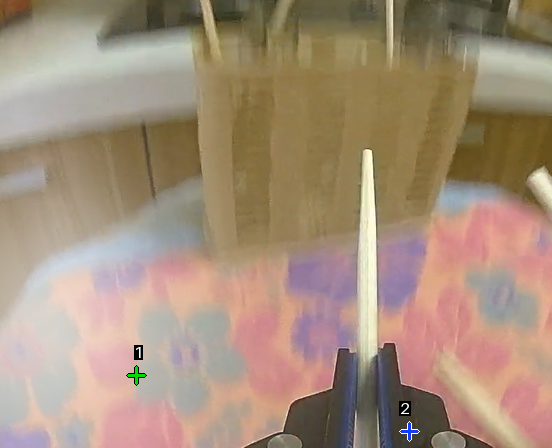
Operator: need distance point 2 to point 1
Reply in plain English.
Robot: About 0.199 meters apart.
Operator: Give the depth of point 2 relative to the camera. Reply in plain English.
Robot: Point 2 sits about 0.076 meters away.
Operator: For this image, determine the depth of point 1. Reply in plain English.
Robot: Estimated at 0.235 meters.
